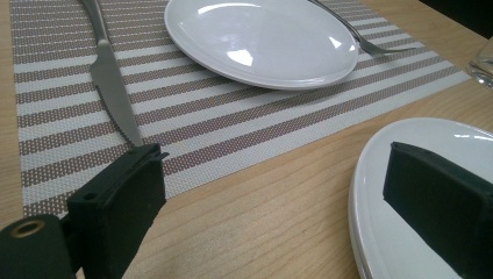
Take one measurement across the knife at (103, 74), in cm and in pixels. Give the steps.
Real span ≈ 2.0 cm
Endpoints: (92, 78), (118, 70)
Apparent span = √((118 − 92)² + (78 − 70)²) = 27 px
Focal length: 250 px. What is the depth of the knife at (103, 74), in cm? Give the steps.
Distance = focal length × real span ÷ apparent span = 250 × 2.0 ÷ 27 = 18.5 cm
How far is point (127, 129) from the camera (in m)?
0.166
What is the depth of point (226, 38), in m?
0.258
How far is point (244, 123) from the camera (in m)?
0.194
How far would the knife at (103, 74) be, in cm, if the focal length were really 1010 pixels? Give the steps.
Distance = focal length × real span ÷ apparent span = 1010 × 2.0 ÷ 27 = 74.8 cm
